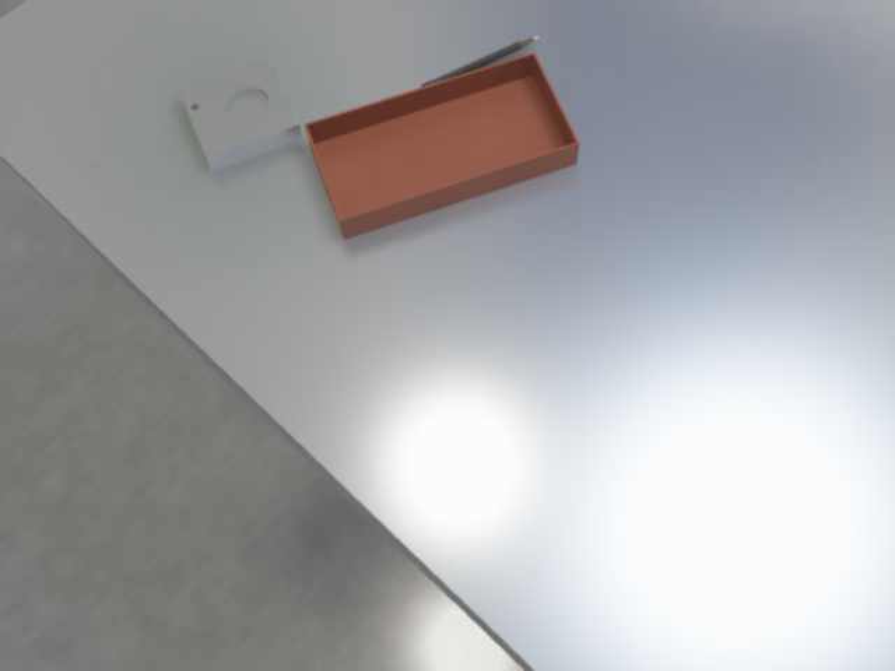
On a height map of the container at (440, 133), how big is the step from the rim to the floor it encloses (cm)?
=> 3 centimetres
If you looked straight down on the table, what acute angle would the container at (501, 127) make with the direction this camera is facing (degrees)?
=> 73 degrees
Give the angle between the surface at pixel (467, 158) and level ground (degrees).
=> 0 degrees
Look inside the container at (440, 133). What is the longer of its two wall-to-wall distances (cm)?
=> 21 centimetres
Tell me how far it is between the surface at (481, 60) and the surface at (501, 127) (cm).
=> 7 centimetres
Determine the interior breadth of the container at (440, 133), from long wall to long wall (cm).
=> 10 centimetres
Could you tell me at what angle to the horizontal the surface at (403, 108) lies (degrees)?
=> 89 degrees
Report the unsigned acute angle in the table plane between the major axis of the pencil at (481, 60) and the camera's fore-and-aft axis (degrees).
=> 65 degrees
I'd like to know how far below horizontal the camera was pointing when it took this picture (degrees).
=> 66 degrees
